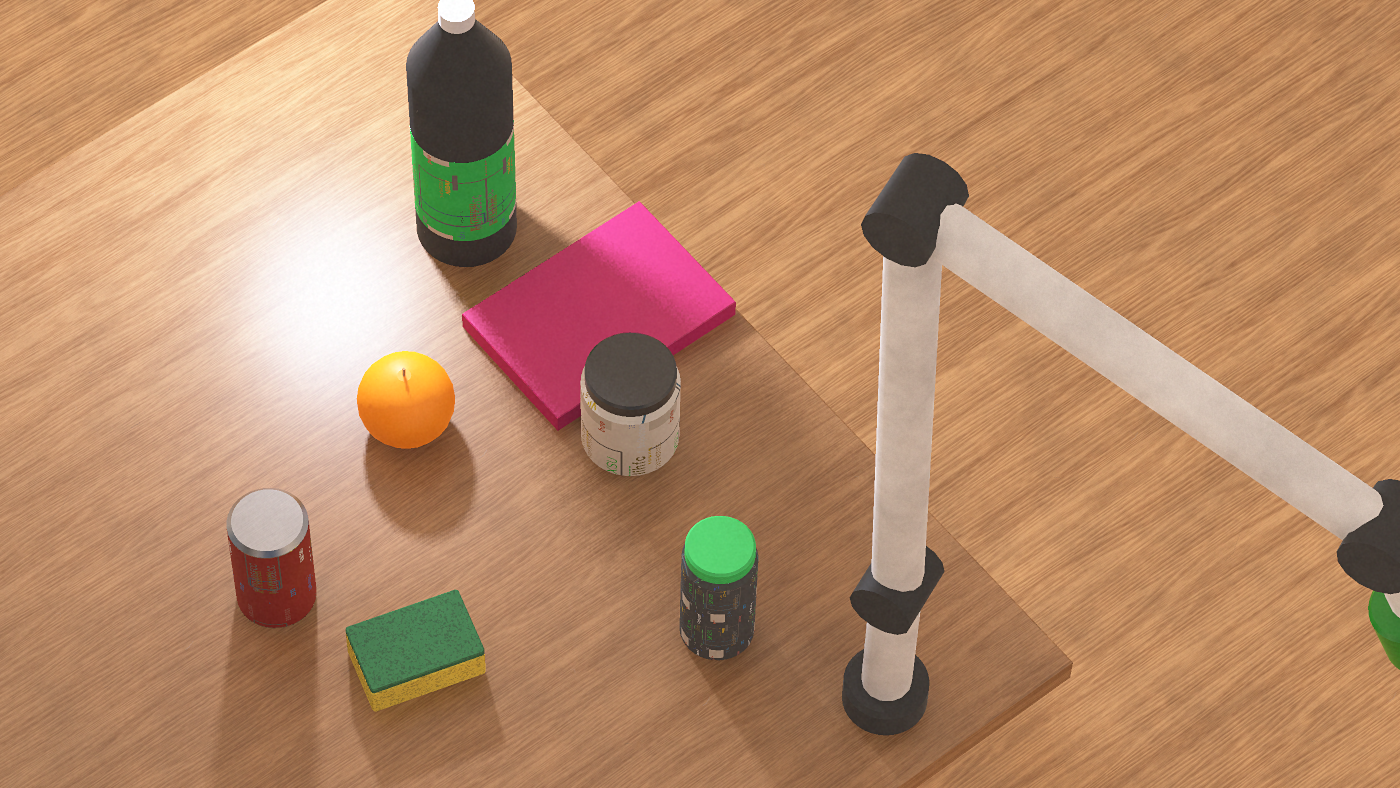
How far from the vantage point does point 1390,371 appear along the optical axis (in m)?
4.58

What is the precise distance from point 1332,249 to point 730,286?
0.65 metres

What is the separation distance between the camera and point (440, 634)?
353.5cm

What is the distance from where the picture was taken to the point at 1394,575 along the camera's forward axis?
9.643 ft

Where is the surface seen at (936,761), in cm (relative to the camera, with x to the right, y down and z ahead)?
(19.2, 29.9, 352.9)

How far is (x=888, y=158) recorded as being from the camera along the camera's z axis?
4.71m

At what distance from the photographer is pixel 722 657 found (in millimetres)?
3560

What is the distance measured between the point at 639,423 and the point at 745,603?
0.624 feet

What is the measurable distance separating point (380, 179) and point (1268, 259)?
121.5cm

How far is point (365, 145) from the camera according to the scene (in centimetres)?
384.5

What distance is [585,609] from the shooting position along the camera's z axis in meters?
3.59

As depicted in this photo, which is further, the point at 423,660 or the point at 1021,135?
the point at 1021,135

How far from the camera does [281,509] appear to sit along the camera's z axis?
3.50 meters

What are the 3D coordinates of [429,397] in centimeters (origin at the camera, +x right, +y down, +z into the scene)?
(-22.6, 0.3, 362.2)

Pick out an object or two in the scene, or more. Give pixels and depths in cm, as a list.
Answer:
- jar (630,404): 357.6 cm
- bottle (462,138): 361.7 cm

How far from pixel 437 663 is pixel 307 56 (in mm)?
657

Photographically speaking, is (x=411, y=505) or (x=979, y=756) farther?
(x=979, y=756)

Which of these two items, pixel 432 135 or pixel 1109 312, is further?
pixel 432 135
